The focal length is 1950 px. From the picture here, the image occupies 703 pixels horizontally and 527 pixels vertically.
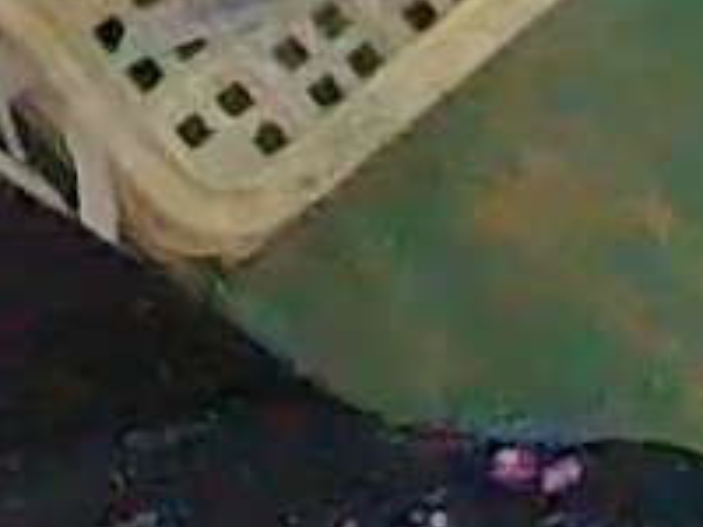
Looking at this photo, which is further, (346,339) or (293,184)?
(346,339)

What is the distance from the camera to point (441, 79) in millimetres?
734

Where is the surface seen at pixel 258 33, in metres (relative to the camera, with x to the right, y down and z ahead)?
(-0.034, -0.086, 0.725)

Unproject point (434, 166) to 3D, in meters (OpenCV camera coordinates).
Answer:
(0.038, -0.045, 0.903)

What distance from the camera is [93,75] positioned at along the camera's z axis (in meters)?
0.72

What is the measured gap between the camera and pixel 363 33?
728 mm

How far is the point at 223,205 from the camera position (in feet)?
2.35

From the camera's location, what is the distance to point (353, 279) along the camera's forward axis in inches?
36.12

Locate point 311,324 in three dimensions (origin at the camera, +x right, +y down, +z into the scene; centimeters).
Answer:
(-1.9, 2.9, 92.0)

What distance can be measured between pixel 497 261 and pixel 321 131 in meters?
0.20

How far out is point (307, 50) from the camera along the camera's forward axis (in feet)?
2.38

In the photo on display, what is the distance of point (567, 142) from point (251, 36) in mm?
210

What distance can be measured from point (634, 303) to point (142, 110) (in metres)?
0.28

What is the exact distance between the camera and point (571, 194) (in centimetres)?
88.8

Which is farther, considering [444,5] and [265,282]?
[265,282]

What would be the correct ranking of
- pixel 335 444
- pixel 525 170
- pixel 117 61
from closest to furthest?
pixel 335 444 → pixel 117 61 → pixel 525 170

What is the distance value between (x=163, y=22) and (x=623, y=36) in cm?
23.4

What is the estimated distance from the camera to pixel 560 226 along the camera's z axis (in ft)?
2.93

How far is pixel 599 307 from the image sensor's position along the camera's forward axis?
89.4cm

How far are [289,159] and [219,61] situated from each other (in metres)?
0.04

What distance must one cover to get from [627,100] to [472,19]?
0.510ft

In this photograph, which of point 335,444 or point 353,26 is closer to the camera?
point 335,444

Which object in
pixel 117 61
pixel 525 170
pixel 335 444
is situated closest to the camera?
pixel 335 444
